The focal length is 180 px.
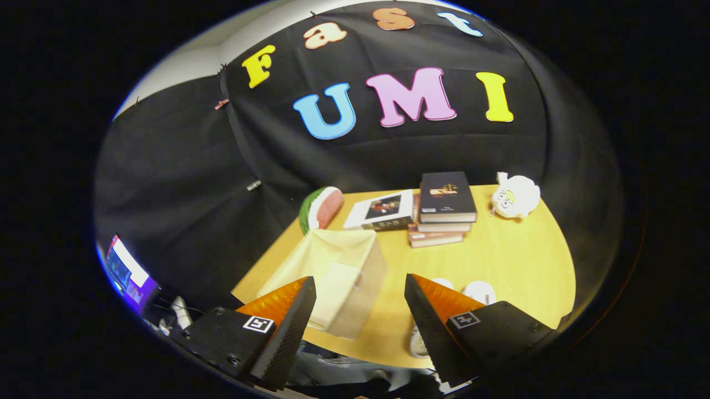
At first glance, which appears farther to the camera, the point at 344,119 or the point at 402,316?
the point at 344,119

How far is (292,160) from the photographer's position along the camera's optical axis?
3.400 feet

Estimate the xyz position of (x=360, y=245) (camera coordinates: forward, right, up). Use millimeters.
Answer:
(442, 0, -112)

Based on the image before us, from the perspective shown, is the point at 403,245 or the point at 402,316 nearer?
the point at 402,316

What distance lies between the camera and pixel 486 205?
0.58 metres

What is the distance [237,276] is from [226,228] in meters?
0.36

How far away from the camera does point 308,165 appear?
1.04 meters

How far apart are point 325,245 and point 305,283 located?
38.3cm

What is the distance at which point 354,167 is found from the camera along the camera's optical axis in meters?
0.98

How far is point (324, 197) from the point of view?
2.612ft

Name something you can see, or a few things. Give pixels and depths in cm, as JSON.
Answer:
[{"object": "plush toy", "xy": [516, 197], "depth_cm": 43.2}, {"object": "watermelon-slice toy", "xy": [321, 208], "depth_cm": 76.6}]

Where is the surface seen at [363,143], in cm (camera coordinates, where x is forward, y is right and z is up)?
(87.9, 1.4, 36.6)

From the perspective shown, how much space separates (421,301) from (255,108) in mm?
1328

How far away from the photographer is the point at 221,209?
0.91m

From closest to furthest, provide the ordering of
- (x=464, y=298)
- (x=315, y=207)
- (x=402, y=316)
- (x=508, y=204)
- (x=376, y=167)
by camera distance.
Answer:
(x=464, y=298), (x=402, y=316), (x=508, y=204), (x=315, y=207), (x=376, y=167)

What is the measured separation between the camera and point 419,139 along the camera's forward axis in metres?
0.78

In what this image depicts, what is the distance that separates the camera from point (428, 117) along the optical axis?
694mm

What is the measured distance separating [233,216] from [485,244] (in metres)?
1.32
